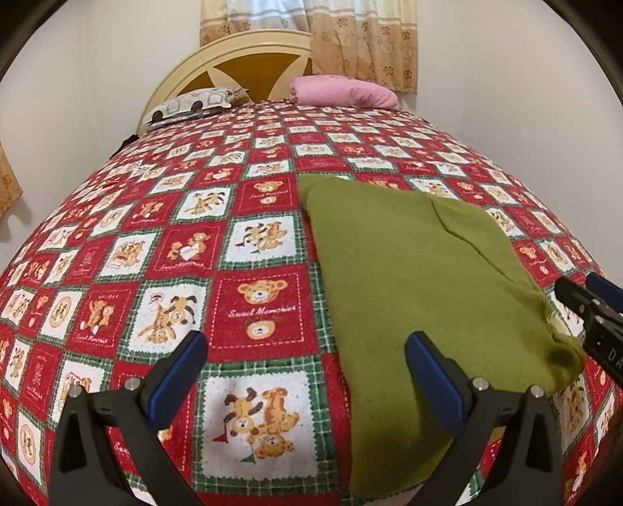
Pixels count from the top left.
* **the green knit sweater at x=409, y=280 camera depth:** 6.1 inches
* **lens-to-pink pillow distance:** 28.3 inches
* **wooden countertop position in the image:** not in view
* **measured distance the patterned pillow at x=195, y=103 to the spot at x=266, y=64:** 16.8 inches
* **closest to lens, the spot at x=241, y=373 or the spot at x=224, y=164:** the spot at x=241, y=373
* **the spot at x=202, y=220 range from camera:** 9.0 inches
